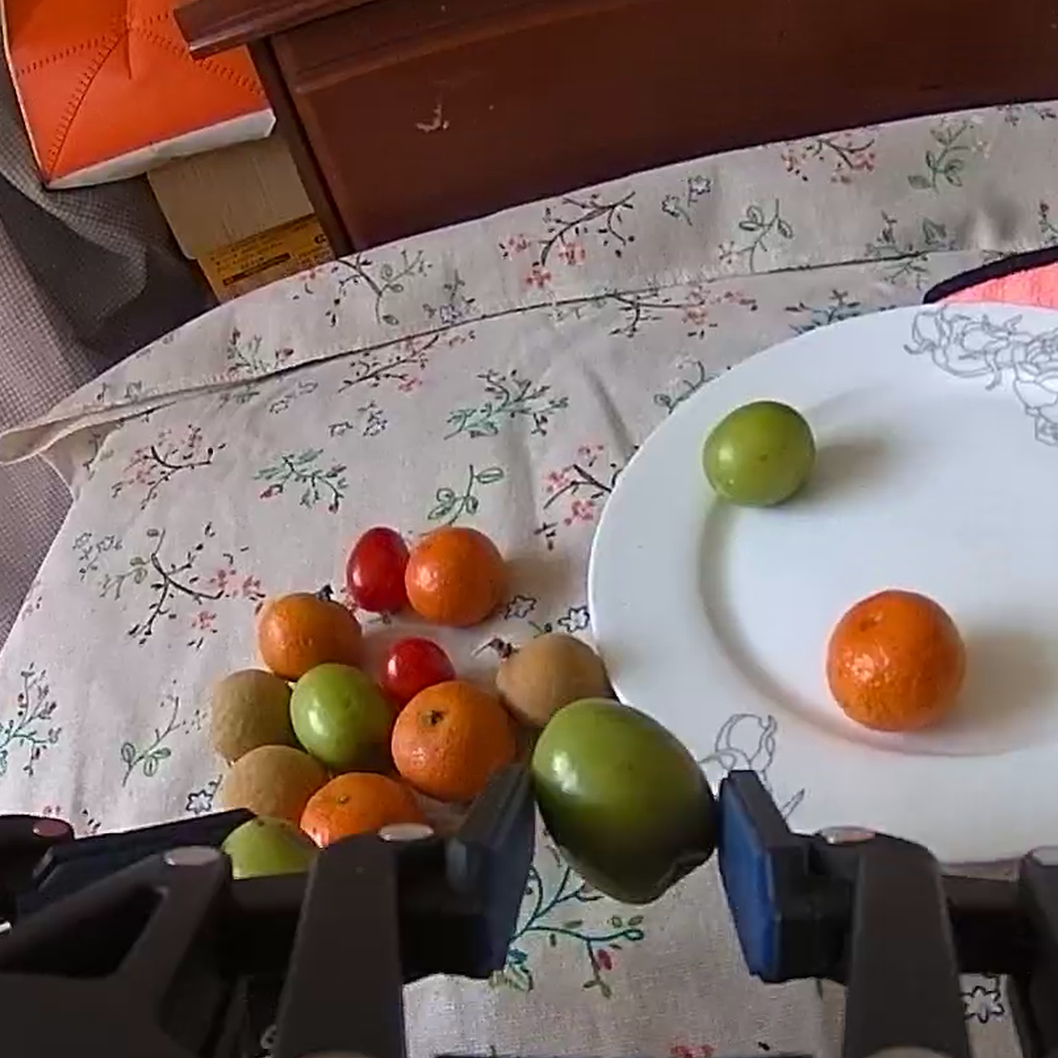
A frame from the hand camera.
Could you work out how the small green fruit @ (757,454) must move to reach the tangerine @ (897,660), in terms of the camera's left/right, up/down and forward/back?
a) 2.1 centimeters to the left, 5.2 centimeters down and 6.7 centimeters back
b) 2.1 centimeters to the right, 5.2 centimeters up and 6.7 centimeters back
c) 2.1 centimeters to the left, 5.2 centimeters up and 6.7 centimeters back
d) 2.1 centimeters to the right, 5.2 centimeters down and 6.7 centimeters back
d)
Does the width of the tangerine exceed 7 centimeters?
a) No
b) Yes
a)
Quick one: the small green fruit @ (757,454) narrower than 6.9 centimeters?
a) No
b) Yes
b)
